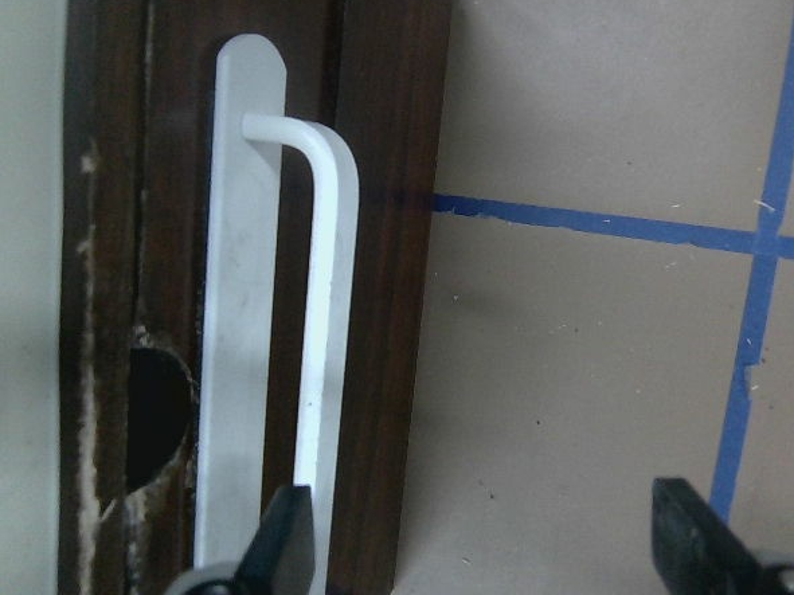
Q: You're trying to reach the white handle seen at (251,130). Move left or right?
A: left
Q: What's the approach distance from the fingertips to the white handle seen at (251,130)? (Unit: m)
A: 0.017
